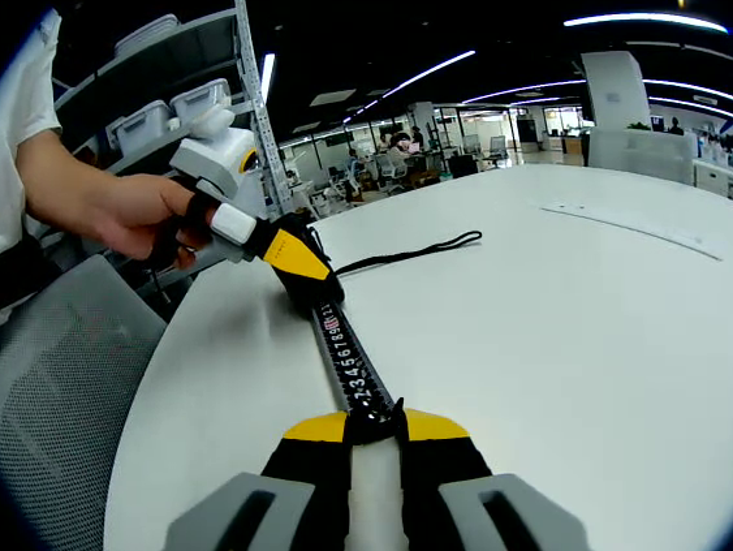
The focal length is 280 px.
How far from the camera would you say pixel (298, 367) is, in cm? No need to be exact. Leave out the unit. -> 18
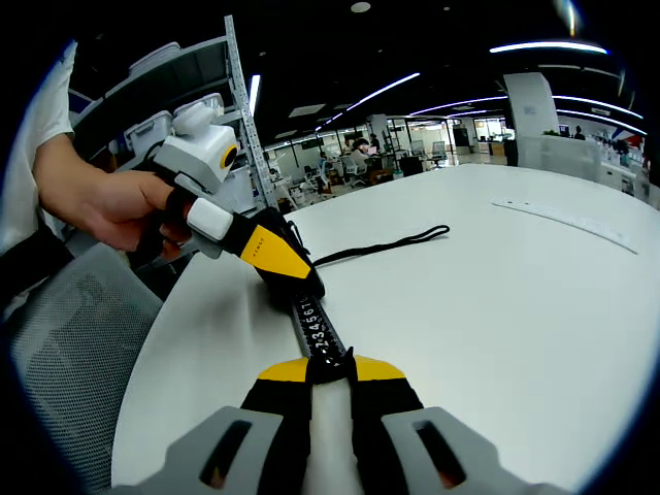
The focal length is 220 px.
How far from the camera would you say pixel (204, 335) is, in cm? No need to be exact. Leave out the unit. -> 19
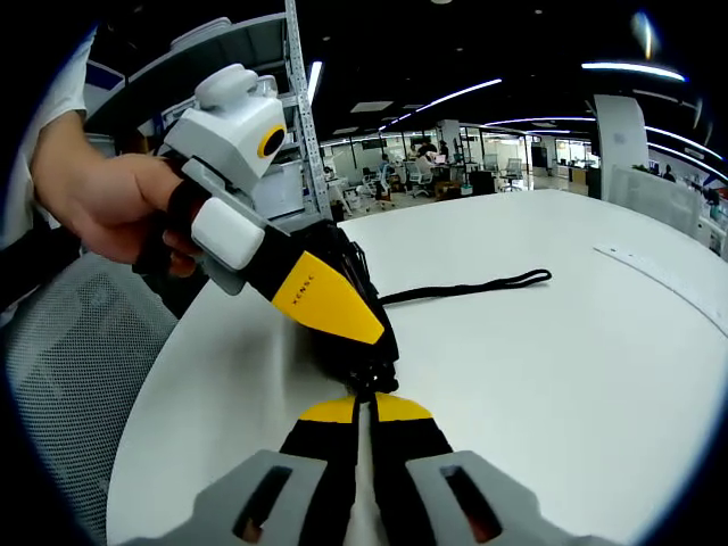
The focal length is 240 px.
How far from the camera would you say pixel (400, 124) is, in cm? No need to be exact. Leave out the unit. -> 512
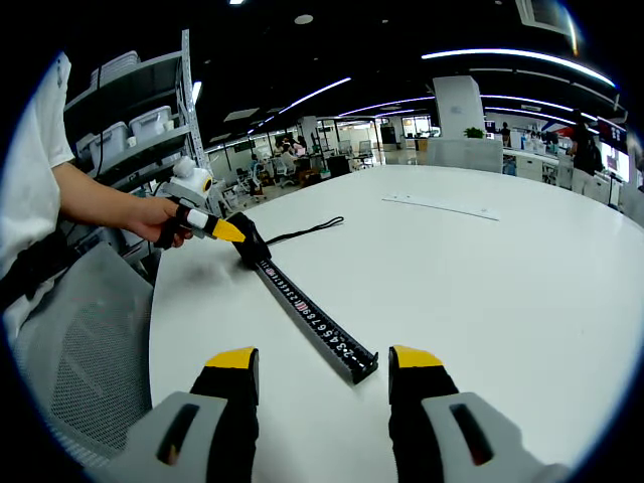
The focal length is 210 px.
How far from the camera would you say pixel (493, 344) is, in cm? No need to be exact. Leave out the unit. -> 13
